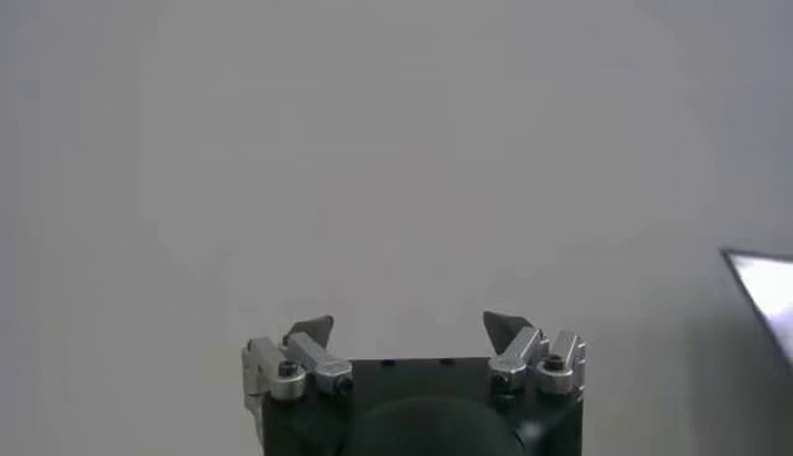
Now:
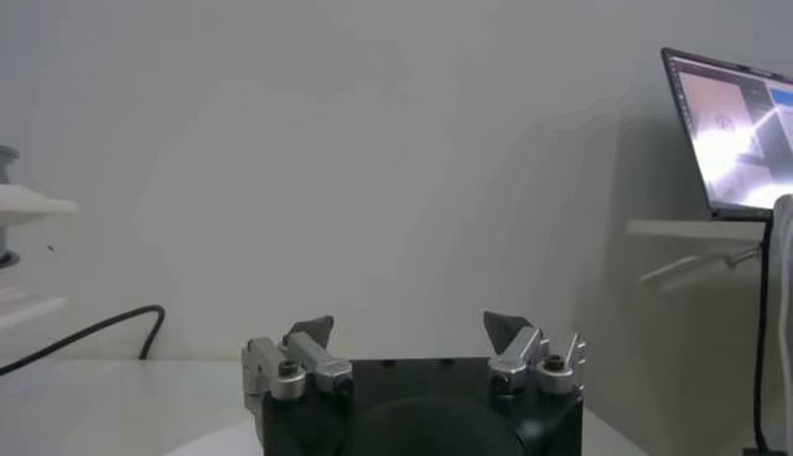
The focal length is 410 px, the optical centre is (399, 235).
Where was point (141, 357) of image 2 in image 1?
out of view
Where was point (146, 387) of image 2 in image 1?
out of view
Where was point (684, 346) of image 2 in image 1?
out of view
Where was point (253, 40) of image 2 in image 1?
[260, 259]
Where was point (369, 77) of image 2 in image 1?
[386, 292]
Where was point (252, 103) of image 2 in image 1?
[252, 328]
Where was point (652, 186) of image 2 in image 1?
[743, 403]
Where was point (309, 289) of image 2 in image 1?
out of view
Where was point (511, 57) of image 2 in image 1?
[544, 260]
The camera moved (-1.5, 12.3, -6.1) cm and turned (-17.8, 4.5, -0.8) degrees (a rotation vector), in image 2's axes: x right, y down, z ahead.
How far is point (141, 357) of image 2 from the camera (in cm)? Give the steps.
Match in image 1: out of view, so can't triangulate
Depth ~ 49.4 cm
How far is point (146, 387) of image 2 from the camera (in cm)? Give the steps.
Match in image 1: out of view, so can't triangulate
Depth ~ 42.3 cm
